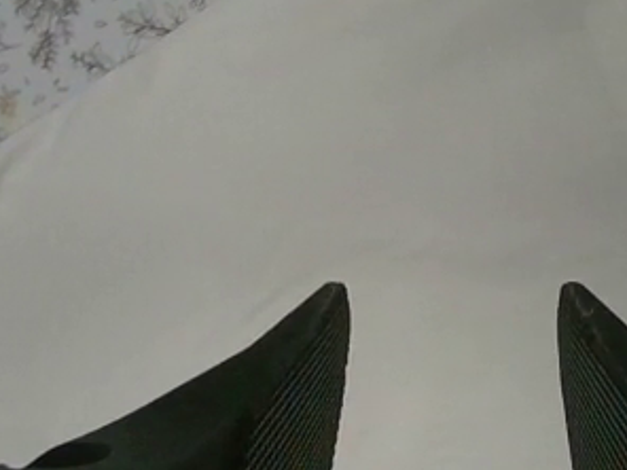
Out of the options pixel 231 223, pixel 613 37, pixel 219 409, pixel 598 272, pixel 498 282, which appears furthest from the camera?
pixel 231 223

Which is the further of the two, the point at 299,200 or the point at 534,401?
the point at 299,200

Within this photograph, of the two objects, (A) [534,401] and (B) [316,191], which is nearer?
(A) [534,401]

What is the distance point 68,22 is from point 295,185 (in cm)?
12.5

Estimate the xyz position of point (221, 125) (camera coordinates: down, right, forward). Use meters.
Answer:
(-0.045, -0.037, 0.351)

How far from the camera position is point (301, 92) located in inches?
12.95

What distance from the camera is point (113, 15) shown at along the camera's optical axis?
1.190 feet

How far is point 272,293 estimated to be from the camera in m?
0.360

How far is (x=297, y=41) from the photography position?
1.063 ft

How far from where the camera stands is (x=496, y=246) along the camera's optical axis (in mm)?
307

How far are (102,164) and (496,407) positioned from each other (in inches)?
7.91

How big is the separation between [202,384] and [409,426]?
25.8 cm

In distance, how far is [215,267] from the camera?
1.220ft

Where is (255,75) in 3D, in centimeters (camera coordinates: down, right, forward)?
(-6.4, -2.2, 33.7)

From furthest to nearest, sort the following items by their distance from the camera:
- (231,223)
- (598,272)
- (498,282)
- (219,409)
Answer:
(231,223) → (498,282) → (598,272) → (219,409)

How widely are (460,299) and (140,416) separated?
24.0 centimetres

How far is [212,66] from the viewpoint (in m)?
0.346

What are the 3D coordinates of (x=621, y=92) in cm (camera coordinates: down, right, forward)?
(-4.9, 10.4, 27.0)

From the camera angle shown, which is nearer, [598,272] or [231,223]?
[598,272]

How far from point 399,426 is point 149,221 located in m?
0.141

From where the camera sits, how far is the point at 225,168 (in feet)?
1.167

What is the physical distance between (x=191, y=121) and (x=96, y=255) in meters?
0.086

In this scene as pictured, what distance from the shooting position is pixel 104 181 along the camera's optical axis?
388mm
